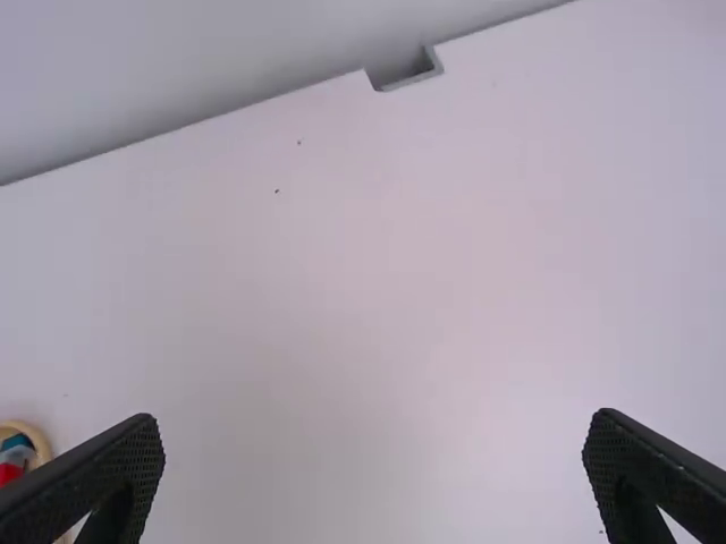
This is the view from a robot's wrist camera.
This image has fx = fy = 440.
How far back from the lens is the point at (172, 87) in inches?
14.6 inches

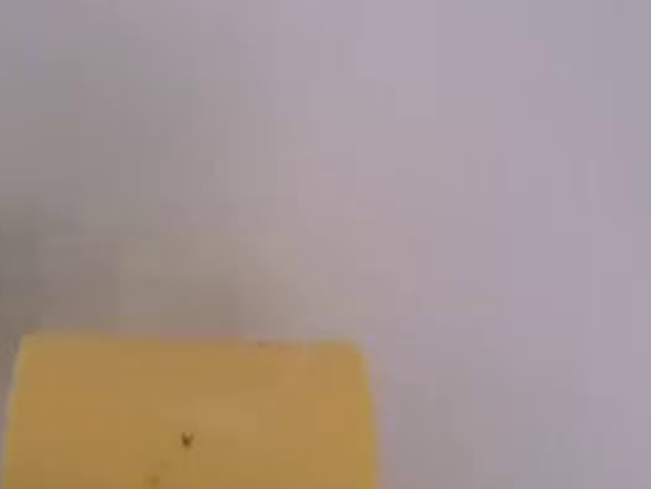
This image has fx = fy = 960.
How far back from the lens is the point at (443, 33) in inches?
5.0 inches

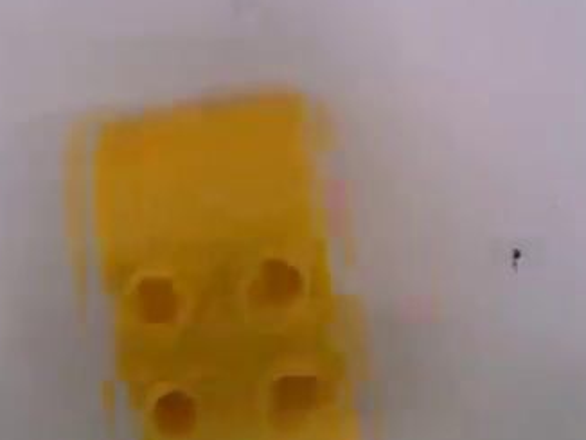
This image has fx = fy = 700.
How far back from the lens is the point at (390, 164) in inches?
4.5 inches

